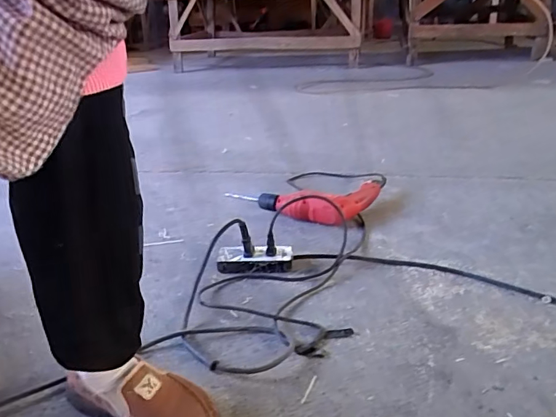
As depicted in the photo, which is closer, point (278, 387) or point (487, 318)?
point (278, 387)

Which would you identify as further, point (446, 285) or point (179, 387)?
point (446, 285)

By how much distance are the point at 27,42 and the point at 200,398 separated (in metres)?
0.442

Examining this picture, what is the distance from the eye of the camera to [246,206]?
3.662ft

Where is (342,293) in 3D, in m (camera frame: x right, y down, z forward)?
(0.110, 0.143, 0.785)

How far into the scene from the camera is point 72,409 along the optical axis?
1.969 ft

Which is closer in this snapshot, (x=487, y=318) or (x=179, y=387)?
(x=179, y=387)

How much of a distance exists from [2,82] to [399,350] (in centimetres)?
59.4

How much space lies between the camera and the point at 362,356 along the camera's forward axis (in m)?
0.663

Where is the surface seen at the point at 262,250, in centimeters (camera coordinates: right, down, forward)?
(-3.0, 7.9, 88.0)

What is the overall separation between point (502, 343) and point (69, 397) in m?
0.600

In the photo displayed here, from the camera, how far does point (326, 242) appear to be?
0.946 meters

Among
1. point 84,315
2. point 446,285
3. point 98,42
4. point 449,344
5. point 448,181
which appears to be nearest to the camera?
point 98,42

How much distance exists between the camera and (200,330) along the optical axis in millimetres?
723

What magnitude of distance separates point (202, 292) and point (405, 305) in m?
0.345

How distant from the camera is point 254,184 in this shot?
124.4cm

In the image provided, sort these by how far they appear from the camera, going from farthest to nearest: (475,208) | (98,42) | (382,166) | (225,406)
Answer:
(382,166) → (475,208) → (225,406) → (98,42)

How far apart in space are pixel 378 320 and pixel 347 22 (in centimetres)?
221.5

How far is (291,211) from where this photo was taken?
102.7cm

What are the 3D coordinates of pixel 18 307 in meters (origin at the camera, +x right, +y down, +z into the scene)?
(-0.474, 0.180, 0.848)

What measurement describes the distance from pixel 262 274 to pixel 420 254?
11.92 inches

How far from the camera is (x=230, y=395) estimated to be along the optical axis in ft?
1.999

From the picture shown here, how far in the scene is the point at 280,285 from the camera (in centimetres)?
81.9
